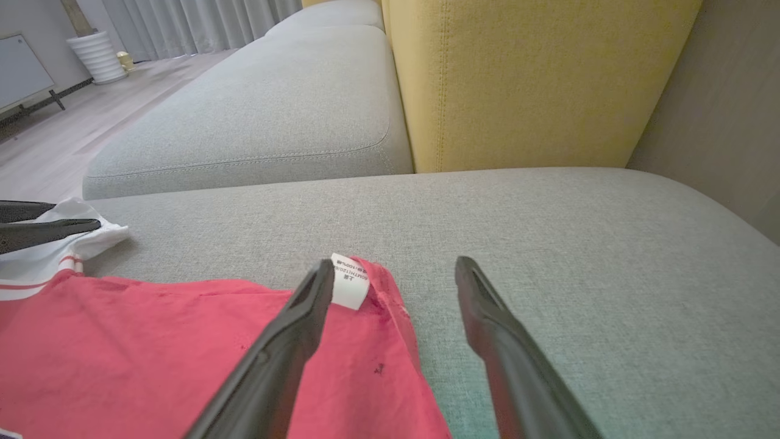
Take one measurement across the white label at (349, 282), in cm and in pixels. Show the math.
Real span ≈ 2.9 cm
Opposite edges: (349, 258), (351, 309)
Span in the image = √((351 − 349)² + (309 − 258)²) = 51 px
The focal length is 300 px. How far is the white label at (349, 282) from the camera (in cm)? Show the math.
Distance from the camera = focal length × real span / span in the image = 300 × 2.9 / 51 = 17.1 cm
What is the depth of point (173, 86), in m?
2.140
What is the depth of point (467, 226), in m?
0.239
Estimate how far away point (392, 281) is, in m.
0.174
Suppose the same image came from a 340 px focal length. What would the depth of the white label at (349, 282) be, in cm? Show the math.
Distance from the camera = focal length × real span / span in the image = 340 × 2.9 / 51 = 19.3 cm
